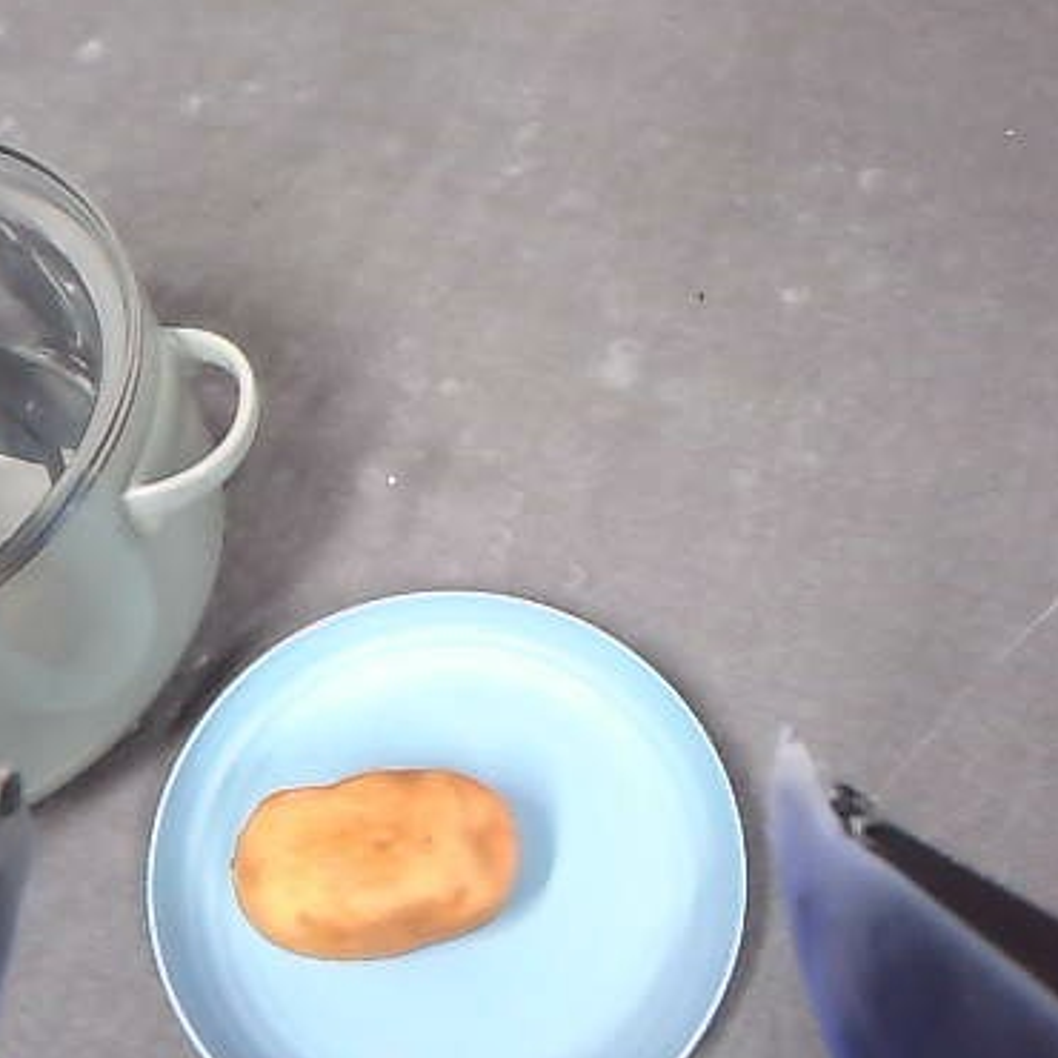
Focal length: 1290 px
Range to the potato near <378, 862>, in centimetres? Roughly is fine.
40

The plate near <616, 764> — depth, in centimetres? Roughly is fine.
46

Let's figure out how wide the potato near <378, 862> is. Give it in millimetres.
58

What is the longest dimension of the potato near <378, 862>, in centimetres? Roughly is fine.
9

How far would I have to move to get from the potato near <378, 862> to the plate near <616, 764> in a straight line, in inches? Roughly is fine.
4

